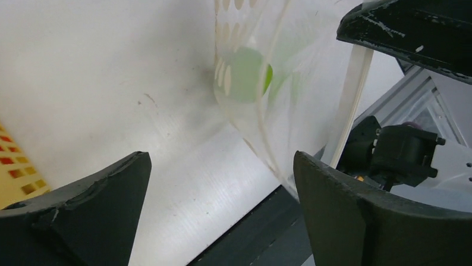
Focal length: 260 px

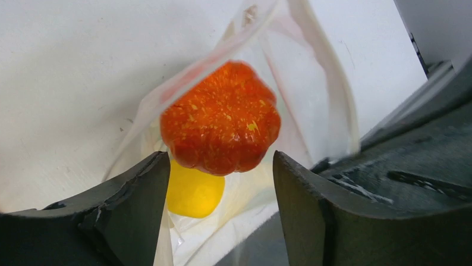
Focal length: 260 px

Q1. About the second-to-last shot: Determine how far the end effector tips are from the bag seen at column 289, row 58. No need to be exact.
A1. 35 centimetres

